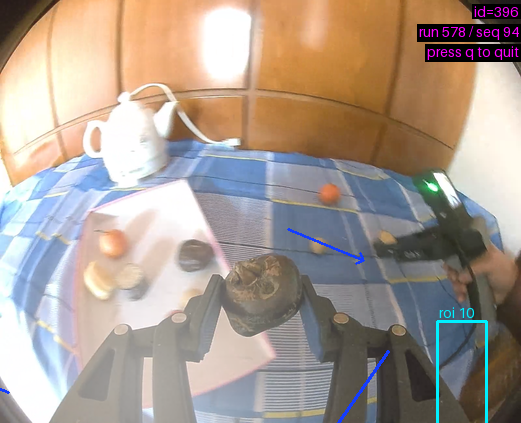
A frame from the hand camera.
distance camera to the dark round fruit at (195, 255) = 20.9 cm
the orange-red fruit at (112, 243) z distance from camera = 20.6 cm
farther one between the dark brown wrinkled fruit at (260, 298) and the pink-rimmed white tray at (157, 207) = The pink-rimmed white tray
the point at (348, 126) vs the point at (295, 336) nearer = The point at (295, 336)
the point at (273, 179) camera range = 39.4 cm
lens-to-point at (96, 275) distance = 16.9 cm
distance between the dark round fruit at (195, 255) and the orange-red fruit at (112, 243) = 11.8 cm
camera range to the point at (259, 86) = 40.0 cm
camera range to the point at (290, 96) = 41.6 cm
